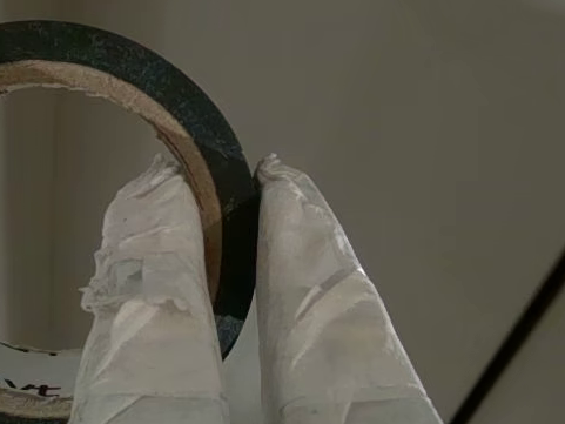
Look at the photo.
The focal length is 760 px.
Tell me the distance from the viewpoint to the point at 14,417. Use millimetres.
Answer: 123 mm or so.
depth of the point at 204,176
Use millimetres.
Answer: The camera is 119 mm from the point at 204,176.
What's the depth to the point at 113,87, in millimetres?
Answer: Maybe 119 mm.
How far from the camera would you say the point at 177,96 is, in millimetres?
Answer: About 119 mm from the camera.
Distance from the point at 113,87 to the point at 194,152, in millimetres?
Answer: roughly 17 mm
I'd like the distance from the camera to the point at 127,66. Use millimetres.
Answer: It's roughly 118 mm from the lens.
